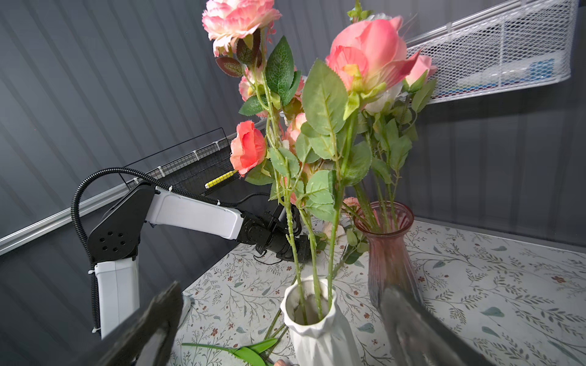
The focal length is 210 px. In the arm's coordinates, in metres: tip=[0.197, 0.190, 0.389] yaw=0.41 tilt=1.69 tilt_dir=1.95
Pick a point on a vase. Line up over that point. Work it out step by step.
Vase: at (324, 345)
Going straight down, the gripper lands: below the image
Offset right in the image ≈ -0.003 m
Offset up in the image ≈ 0.086 m
Image right, in the arm's axes = (cos(yaw), sin(yaw)) = (cos(0.41), sin(0.41)) = (0.917, 0.399)
Image up, in the arm's axes = (-sin(yaw), cos(yaw)) = (-0.399, 0.917)
Move = offset right × image right + offset up × image up = -0.003 × (0.917, 0.399) + 0.086 × (-0.399, 0.917) = (-0.037, 0.078) m
Goal = tip + move = (0.197, 0.190) + (-0.037, 0.078) = (0.160, 0.268) m
Length of the move = √((-0.037)² + 0.078²) = 0.086 m
Lined up already (within 0.02 m)? 0.086 ≥ 0.02, so no
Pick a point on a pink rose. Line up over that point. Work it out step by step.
Pink rose: at (249, 144)
Going straight down, the gripper lands: below the image
Offset right in the image ≈ -0.036 m
Offset up in the image ≈ 0.223 m
Image right, in the arm's axes = (cos(yaw), sin(yaw)) = (cos(0.41), sin(0.41)) = (0.917, 0.399)
Image up, in the arm's axes = (-sin(yaw), cos(yaw)) = (-0.399, 0.917)
Move = offset right × image right + offset up × image up = -0.036 × (0.917, 0.399) + 0.223 × (-0.399, 0.917) = (-0.122, 0.190) m
Goal = tip + move = (0.197, 0.190) + (-0.122, 0.190) = (0.075, 0.380) m
Length of the move = √((-0.122)² + 0.190²) = 0.226 m
Lined up already (within 0.02 m)? 0.226 ≥ 0.02, so no
